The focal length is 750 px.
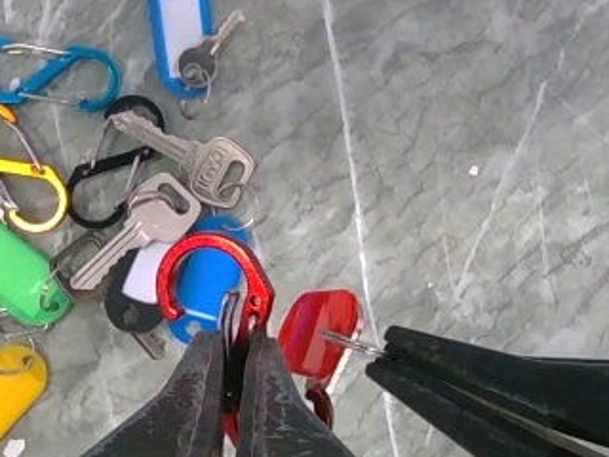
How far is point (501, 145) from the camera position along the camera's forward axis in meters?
0.300

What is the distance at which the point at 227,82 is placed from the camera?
0.913 ft

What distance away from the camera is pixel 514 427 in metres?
0.128

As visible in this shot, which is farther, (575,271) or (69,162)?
(575,271)

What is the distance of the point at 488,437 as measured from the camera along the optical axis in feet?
0.426

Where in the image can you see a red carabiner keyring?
[216,278]

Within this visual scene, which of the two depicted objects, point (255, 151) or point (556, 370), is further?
point (255, 151)

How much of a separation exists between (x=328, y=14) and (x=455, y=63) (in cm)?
5.4

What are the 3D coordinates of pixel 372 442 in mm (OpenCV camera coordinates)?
(26, 83, 287)

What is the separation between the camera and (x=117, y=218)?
0.263m

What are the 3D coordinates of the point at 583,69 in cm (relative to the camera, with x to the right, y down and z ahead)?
(11.2, -6.4, 30.7)

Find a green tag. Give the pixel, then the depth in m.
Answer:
(6,269), 0.256 m

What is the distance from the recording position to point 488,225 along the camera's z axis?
29.8 cm

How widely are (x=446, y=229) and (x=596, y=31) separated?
0.337ft

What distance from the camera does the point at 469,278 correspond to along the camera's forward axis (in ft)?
0.971

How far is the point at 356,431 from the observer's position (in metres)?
0.286

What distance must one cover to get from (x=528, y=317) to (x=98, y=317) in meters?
0.168

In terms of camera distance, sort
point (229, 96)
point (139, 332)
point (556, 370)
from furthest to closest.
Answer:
1. point (229, 96)
2. point (139, 332)
3. point (556, 370)

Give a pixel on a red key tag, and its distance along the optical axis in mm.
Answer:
(314, 330), 172 mm

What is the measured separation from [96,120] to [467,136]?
0.142m
